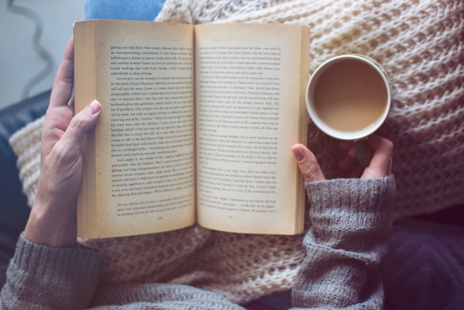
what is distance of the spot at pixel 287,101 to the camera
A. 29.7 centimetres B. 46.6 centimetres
B
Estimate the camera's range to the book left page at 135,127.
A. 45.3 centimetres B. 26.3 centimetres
A
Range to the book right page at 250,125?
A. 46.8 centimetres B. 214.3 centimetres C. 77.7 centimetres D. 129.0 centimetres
A
